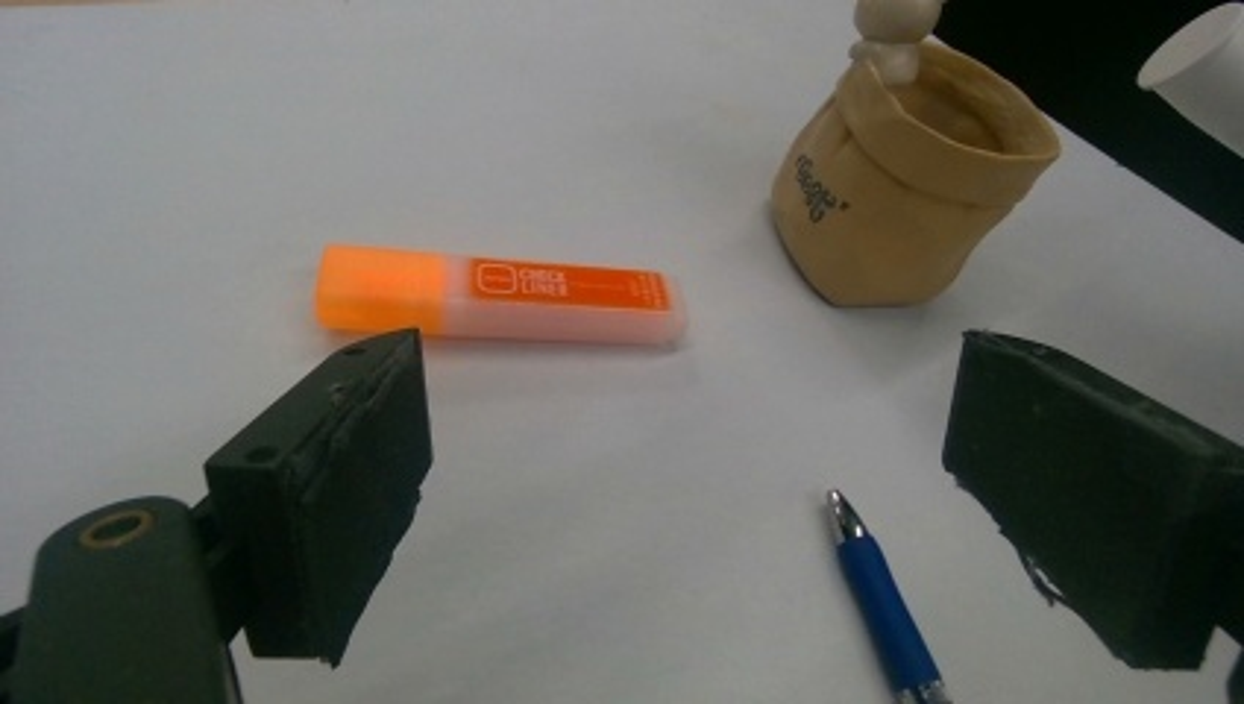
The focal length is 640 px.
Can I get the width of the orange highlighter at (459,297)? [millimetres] About 26mm
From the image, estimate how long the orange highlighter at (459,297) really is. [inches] About 4.4in
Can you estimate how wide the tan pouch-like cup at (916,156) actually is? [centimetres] About 10.3cm
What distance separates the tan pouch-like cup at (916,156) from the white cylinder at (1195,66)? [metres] About 0.074m
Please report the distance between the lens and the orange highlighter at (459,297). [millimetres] About 191mm
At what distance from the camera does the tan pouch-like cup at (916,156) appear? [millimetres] About 202mm
